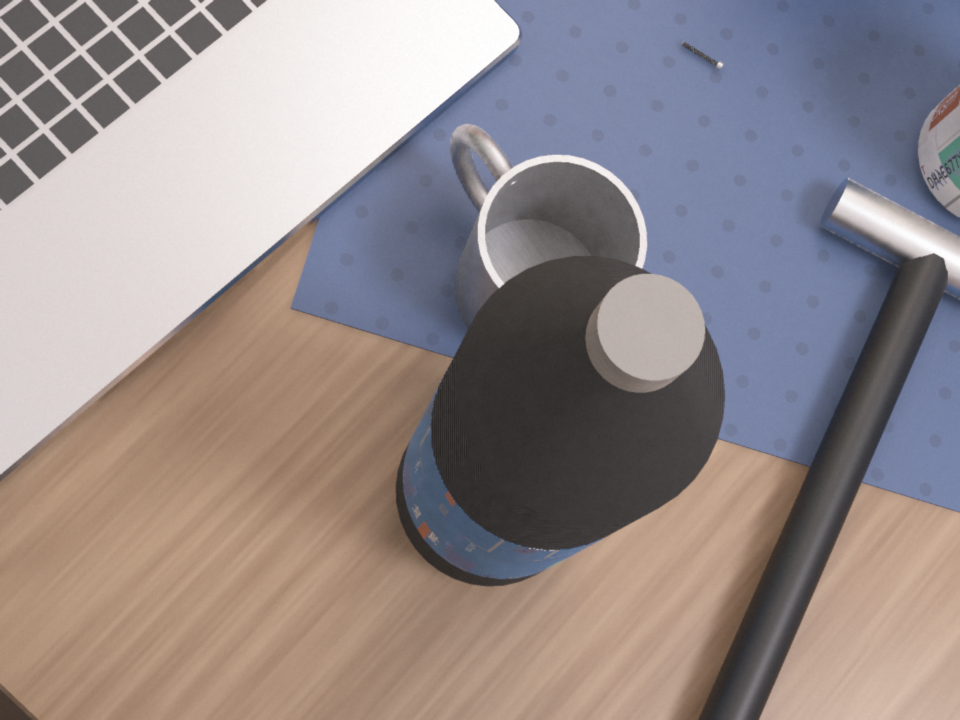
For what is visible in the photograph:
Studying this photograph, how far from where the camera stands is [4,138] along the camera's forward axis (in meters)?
0.712

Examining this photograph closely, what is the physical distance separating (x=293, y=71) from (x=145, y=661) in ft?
0.929

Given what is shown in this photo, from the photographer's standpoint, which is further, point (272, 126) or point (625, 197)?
point (272, 126)

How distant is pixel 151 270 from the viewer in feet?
2.326

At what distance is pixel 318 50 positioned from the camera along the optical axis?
2.442 feet

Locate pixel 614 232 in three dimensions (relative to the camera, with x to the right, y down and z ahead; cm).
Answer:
(6.1, -5.8, 70.4)

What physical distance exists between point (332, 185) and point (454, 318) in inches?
3.35

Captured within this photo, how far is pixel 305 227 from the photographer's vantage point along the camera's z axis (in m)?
0.731

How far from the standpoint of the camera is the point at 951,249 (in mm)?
750

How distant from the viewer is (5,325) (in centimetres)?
69.4

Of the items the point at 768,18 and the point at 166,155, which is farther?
the point at 768,18

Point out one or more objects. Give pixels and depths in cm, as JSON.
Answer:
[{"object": "bottle", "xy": [560, 420], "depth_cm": 45.6}]

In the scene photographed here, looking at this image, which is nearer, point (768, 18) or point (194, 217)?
point (194, 217)

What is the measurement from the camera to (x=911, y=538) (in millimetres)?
744

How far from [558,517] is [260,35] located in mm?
353

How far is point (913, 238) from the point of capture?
74.9 centimetres

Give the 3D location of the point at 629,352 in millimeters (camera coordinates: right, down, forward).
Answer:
(40, -2, 418)

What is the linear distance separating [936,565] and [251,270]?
1.164 feet
